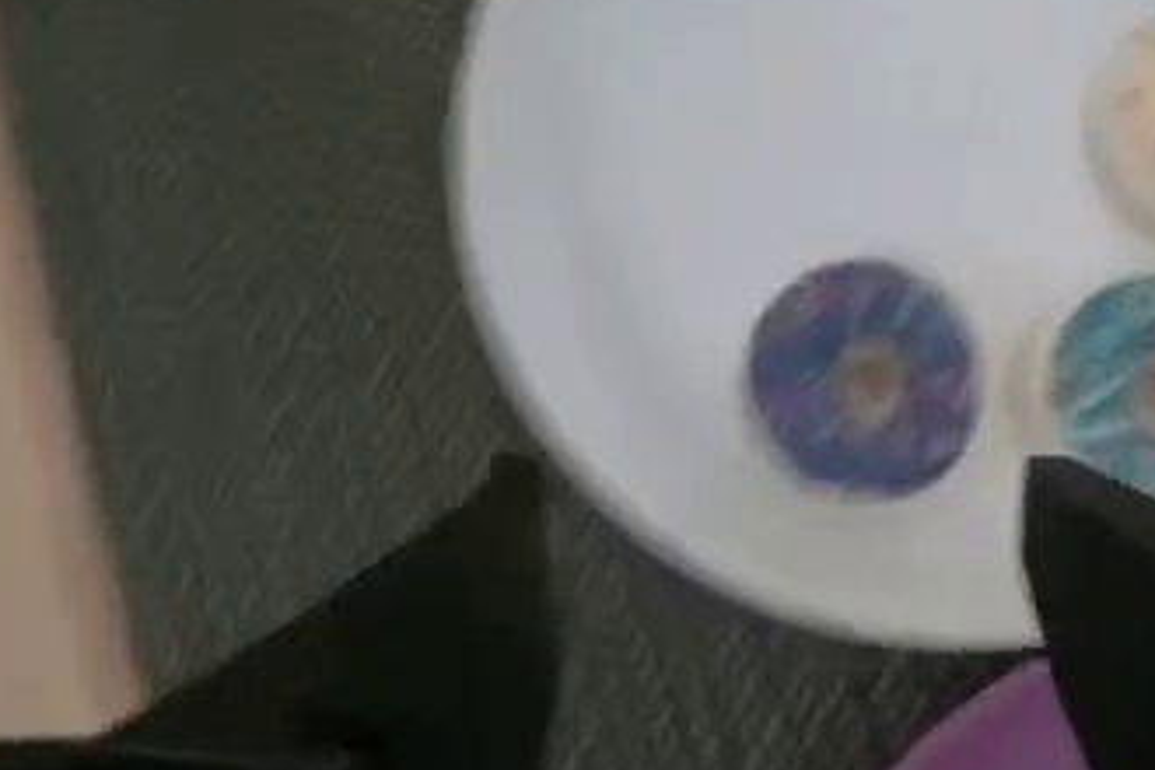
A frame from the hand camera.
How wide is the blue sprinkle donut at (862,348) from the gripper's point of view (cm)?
4.4
